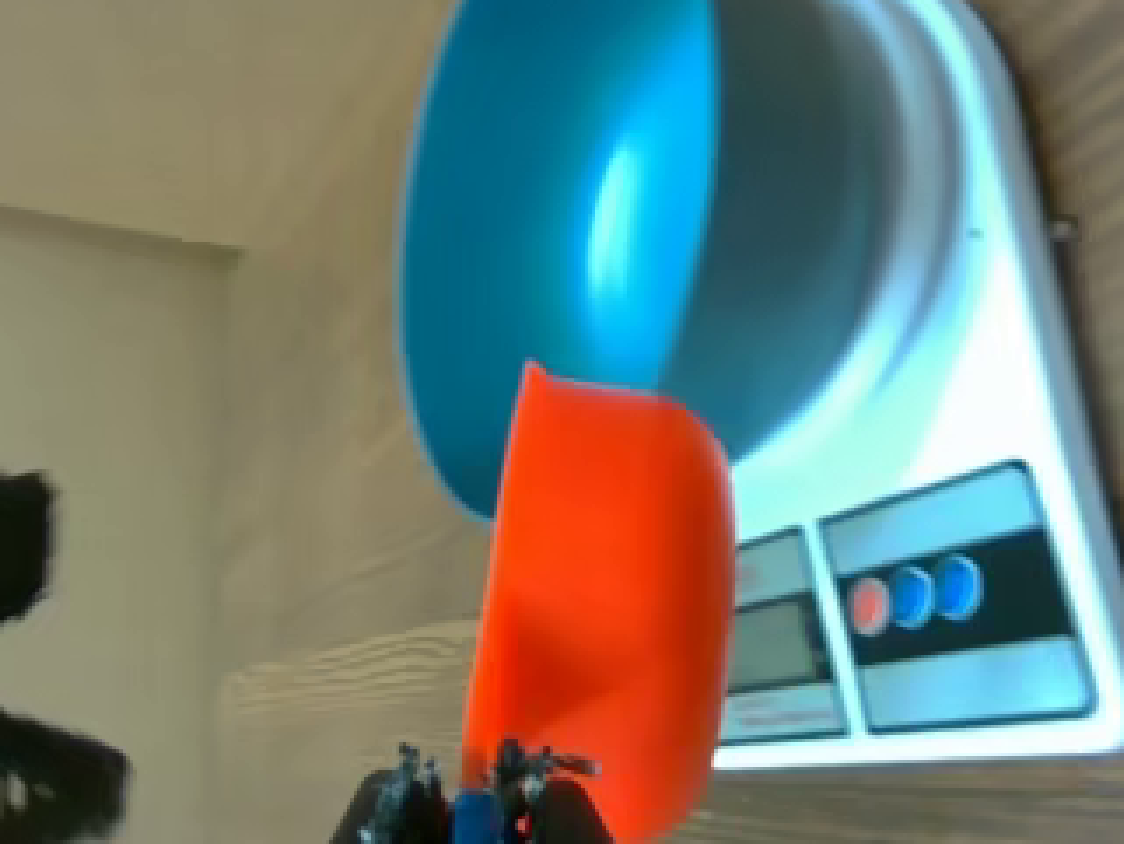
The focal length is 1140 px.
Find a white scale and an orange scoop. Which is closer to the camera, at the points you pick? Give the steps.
White scale: at (933, 646), depth: about 26.8 cm
Orange scoop: at (600, 670), depth: about 11.9 cm
Compare the depths: 11.9 < 26.8
Closer: orange scoop
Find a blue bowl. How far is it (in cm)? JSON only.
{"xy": [639, 201], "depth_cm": 35.0}
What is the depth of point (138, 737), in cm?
92.4
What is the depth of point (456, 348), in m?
0.358
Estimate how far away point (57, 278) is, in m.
0.925
